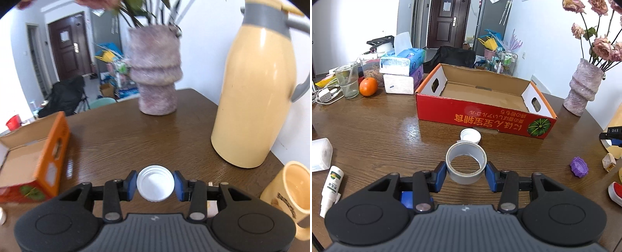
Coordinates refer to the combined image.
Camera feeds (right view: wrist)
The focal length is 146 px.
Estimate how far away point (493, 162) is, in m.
0.27
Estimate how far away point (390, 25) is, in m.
1.78
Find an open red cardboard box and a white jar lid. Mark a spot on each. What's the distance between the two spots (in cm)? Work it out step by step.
Open red cardboard box: pixel (486, 116), depth ~ 30.4 cm
White jar lid: pixel (470, 135), depth ~ 29.1 cm
Difference in the image plane ~ 5.3 cm
Depth difference = 30.4 - 29.1 = 1.3 cm
Straight-line distance = sqrt(difference in the image plane**2 + depth difference**2) = sqrt(5.3**2 + 1.3**2) = 5.5 cm
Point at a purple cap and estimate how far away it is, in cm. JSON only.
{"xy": [579, 167], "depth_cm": 25.9}
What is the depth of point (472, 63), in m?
1.47
